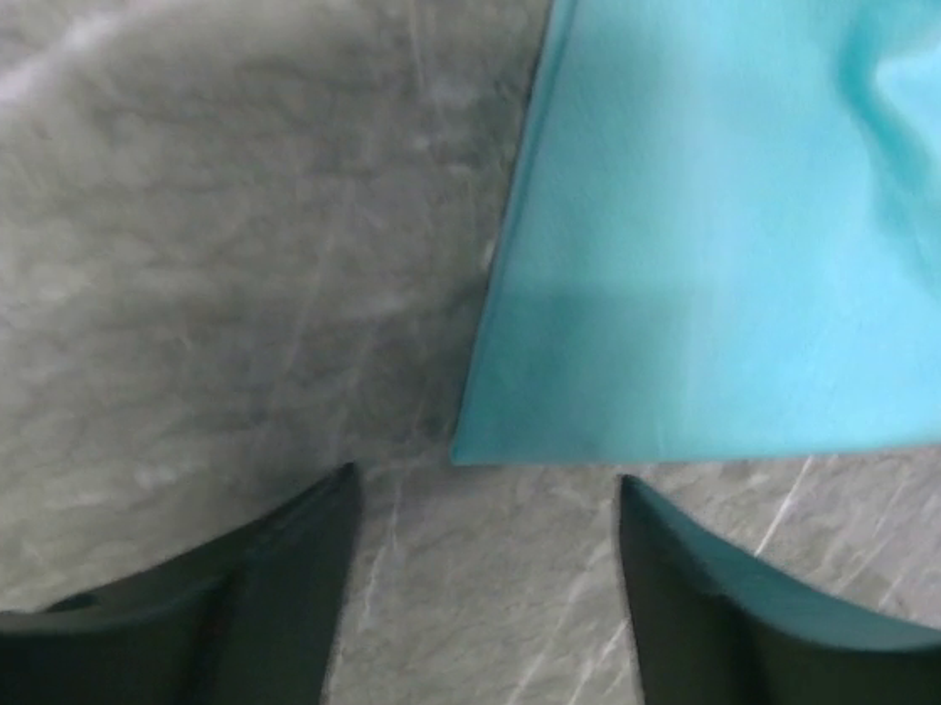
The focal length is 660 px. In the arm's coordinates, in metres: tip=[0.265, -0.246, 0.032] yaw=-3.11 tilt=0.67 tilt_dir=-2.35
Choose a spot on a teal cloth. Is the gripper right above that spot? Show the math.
Teal cloth: at (778, 234)
Going straight down, the gripper lands at: (456, 455)
Offset right in the picture ≈ 0.085 m
Offset up in the picture ≈ 0.049 m
Picture right, in the arm's axes = (cos(yaw), sin(yaw)) = (cos(-3.11), sin(-3.11)) = (-1.000, -0.032)
Picture up, in the arm's axes = (-sin(yaw), cos(yaw)) = (0.032, -1.000)
Move = offset right × picture right + offset up × picture up = 0.085 × (-1.000, -0.032) + 0.049 × (0.032, -1.000) = (-0.083, -0.052) m
Goal = tip + move = (0.265, -0.246) + (-0.083, -0.052) = (0.182, -0.298) m
Length of the move = √((-0.083)² + (-0.052)²) = 0.098 m
Lined up (within 0.02 m)? 0.098 ≥ 0.02, so no
